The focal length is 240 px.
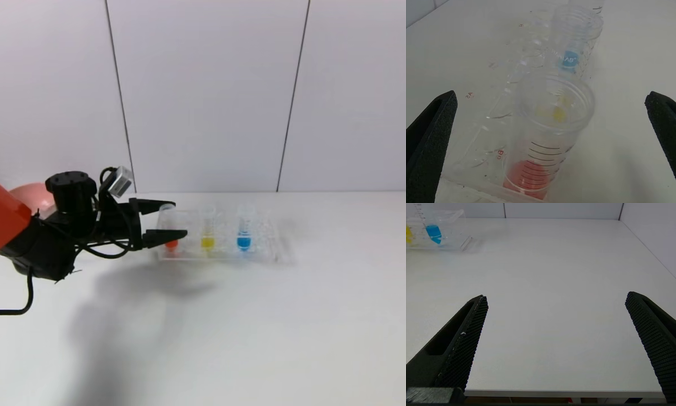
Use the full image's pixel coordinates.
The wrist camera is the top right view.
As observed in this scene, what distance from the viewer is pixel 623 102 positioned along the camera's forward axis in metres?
0.29

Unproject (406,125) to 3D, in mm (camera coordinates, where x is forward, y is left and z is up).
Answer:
(228, 130, -23)

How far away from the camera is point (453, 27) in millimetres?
370

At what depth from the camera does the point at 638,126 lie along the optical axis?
0.27 m

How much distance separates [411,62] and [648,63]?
0.33m

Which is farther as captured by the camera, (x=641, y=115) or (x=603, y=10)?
(x=603, y=10)

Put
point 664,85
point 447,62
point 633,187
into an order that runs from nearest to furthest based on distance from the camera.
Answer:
point 633,187 → point 447,62 → point 664,85

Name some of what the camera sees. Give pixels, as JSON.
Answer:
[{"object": "red tube", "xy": [542, 148]}]

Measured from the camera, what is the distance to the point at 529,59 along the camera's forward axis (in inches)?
13.16

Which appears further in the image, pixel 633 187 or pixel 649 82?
pixel 649 82

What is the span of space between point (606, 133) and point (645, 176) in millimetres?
55

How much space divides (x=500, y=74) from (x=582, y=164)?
151mm

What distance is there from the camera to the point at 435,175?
91 millimetres

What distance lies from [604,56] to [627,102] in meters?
0.10

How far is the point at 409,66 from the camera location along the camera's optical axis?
0.29 metres

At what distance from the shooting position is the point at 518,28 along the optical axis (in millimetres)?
394

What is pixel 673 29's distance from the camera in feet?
1.54

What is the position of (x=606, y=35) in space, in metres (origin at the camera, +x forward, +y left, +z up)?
(0.415, -0.112, 0.112)
